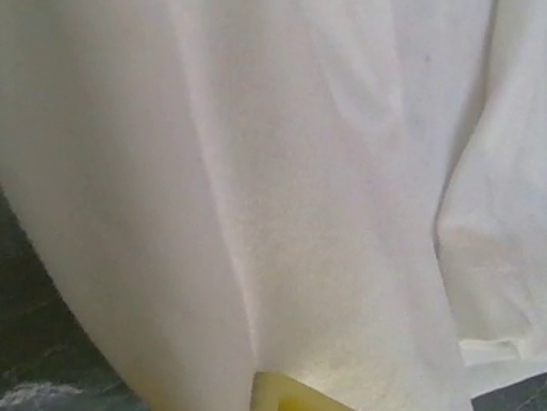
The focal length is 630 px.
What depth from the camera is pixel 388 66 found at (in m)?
0.130

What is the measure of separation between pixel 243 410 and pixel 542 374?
0.512ft

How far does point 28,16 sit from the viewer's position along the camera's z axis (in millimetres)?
83

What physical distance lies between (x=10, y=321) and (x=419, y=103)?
0.305 ft

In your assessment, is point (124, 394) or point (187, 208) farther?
point (124, 394)

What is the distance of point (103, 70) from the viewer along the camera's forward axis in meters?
0.083

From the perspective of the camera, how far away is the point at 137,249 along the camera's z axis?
0.086 meters

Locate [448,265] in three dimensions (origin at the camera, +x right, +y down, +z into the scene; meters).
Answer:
(0.040, 0.014, 0.150)

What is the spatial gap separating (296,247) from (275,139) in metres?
0.019

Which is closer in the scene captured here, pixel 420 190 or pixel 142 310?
pixel 142 310

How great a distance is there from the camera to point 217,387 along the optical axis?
77mm

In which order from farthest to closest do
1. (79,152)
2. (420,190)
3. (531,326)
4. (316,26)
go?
(531,326) > (420,190) > (316,26) > (79,152)

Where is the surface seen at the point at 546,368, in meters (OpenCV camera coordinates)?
(0.081, 0.048, 0.196)

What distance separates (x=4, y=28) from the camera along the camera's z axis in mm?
85

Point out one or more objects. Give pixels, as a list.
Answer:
- cloth (327, 84)

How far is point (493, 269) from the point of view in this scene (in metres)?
0.159

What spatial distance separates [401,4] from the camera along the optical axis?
130mm
